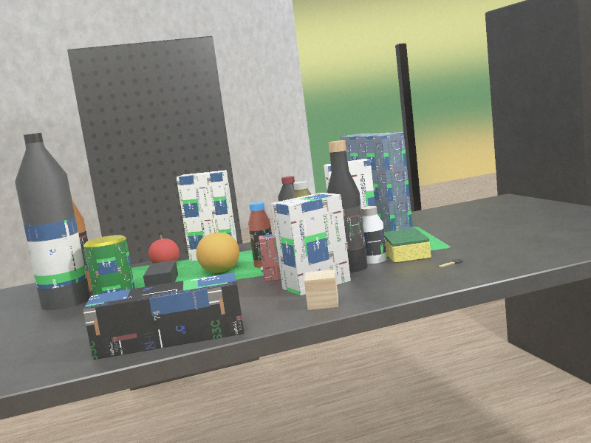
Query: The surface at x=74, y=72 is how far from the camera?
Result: 84.6 inches
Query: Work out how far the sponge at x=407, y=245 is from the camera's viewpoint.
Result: 45.4 inches
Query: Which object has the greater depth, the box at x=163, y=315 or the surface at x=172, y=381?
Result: The surface at x=172, y=381
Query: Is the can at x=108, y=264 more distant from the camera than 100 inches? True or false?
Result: False
